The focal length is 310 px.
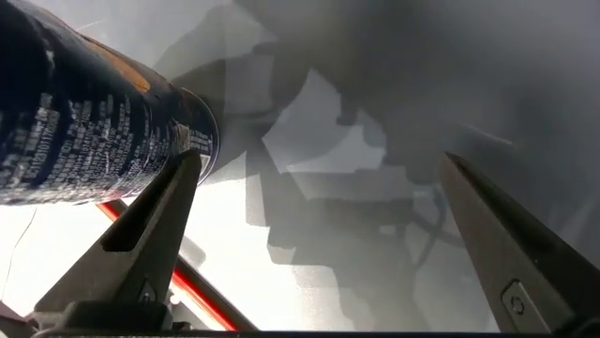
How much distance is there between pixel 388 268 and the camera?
0.187 m

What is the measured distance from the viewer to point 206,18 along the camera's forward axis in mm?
203

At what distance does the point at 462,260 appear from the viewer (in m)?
0.187

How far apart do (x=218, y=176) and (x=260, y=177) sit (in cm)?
2.6

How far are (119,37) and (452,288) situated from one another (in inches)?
10.45

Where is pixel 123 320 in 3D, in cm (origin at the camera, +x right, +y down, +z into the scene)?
(-3.5, 3.0, 6.1)

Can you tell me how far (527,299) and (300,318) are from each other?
137 millimetres

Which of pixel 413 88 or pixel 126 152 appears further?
pixel 413 88

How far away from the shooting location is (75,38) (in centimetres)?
8.1

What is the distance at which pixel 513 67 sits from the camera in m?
0.200

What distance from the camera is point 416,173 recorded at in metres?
0.193

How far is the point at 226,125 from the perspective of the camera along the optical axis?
197 millimetres

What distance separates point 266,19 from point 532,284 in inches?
7.84

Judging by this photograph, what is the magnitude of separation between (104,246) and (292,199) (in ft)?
0.406

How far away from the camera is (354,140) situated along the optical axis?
0.195 metres

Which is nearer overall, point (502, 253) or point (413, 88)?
point (502, 253)

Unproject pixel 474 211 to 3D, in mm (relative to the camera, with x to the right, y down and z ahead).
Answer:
(55, 14, 96)

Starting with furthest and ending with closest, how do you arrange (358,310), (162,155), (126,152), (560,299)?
(358,310)
(162,155)
(126,152)
(560,299)

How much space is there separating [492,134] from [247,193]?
0.162 meters

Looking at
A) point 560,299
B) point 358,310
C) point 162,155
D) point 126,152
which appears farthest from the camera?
point 358,310

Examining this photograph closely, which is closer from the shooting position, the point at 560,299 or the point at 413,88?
the point at 560,299

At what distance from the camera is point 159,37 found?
0.199 metres

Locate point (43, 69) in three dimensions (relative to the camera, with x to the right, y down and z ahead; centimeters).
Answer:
(-5.4, -2.1, 6.4)
